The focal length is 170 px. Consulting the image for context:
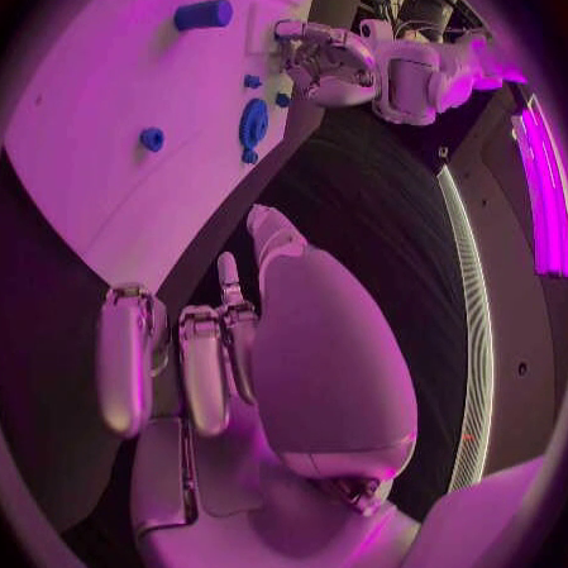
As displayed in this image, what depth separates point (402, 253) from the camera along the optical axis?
98.9 cm

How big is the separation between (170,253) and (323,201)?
2.934 ft

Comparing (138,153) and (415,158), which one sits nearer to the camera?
(138,153)

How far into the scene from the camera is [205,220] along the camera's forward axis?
0.236 m

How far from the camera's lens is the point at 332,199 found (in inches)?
37.46

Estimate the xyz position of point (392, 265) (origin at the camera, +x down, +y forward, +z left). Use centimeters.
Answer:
(-9.6, 93.2, -66.1)

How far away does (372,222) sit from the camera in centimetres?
98.9

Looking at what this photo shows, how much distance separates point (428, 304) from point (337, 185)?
0.881 metres

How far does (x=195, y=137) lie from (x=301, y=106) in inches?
13.82

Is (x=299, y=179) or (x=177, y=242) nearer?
(x=177, y=242)

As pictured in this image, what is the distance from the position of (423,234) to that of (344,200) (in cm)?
79.7

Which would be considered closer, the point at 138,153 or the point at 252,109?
the point at 138,153

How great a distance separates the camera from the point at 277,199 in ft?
2.826

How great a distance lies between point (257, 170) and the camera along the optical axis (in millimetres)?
323

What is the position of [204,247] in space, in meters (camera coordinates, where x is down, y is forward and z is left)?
(-0.051, 0.272, 0.135)

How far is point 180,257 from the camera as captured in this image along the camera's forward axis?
0.702ft

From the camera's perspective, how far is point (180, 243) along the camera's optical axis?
20.0 centimetres

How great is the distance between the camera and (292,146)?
0.460 metres

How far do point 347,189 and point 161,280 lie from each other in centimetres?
111.9

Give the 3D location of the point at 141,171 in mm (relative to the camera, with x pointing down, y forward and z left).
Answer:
(-73, 97, 112)

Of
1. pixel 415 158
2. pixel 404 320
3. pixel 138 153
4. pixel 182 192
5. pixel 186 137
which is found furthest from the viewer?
pixel 415 158

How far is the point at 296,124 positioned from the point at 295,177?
1.874ft

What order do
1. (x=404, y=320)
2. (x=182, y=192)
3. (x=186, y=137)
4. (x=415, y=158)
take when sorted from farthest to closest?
(x=415, y=158)
(x=404, y=320)
(x=182, y=192)
(x=186, y=137)
